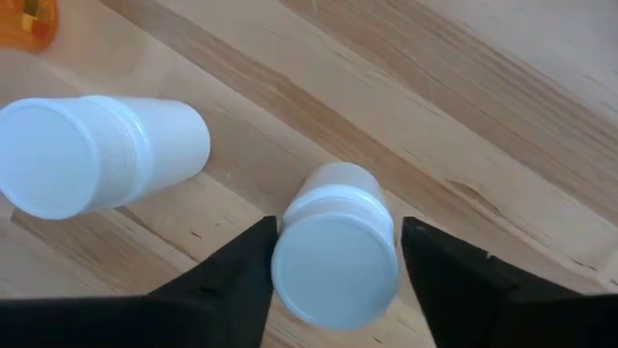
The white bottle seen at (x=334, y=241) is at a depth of 8.2 centimetres.
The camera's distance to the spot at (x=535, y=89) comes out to 13.3 centimetres.
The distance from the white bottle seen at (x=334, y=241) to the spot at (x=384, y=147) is 7.5 centimetres.
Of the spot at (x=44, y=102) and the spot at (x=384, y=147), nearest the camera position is the spot at (x=44, y=102).
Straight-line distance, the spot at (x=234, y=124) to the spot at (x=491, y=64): 11.8 centimetres.
